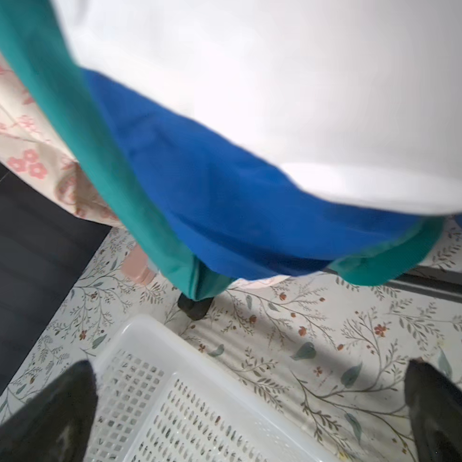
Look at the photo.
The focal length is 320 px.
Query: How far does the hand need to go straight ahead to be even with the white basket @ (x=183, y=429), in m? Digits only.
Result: 0.180
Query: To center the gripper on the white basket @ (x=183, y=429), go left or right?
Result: left
